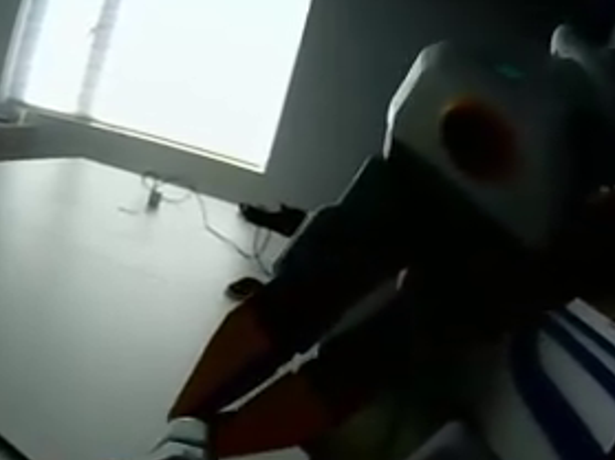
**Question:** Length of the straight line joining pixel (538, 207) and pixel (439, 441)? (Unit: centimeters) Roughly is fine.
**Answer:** 27 cm.

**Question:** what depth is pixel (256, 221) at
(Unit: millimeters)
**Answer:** 1779 mm.

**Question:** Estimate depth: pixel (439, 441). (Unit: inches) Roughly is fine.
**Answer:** 13 in.

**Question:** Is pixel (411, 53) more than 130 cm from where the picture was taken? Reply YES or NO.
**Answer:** YES.

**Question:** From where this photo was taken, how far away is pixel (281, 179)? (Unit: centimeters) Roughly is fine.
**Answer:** 237 cm.

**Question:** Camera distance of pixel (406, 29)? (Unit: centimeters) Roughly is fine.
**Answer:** 219 cm.

